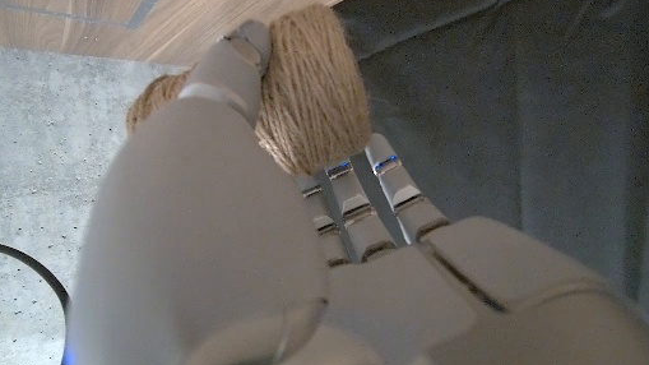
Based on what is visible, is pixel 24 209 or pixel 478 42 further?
pixel 24 209

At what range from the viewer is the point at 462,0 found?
369mm

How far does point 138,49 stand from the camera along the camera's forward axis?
24.52 inches

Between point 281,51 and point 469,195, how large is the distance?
35.1 centimetres

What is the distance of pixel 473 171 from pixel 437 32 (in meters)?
0.170

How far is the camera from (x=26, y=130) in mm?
553

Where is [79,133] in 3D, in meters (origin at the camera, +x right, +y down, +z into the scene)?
(-0.580, -0.107, 0.623)

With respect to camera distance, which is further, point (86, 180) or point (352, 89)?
point (86, 180)

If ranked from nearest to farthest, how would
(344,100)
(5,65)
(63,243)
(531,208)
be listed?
(344,100), (531,208), (5,65), (63,243)

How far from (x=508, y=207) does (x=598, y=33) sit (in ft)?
0.550

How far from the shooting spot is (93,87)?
2.104 ft

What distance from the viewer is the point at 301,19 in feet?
0.365

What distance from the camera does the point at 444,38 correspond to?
15.25 inches

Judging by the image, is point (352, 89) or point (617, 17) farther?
point (617, 17)

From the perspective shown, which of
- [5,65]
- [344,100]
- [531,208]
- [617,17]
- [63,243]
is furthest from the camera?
[63,243]

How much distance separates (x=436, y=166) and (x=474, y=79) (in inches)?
4.20

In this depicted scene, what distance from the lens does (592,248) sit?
12.09 inches

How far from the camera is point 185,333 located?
0.121 ft

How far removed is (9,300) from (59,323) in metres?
0.110

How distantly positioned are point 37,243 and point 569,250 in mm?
934

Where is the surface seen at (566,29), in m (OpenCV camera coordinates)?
(0.232, -0.134, 0.307)

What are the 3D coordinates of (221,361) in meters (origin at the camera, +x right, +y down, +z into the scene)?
(-0.015, 0.024, 0.039)

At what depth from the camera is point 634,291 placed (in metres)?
0.290
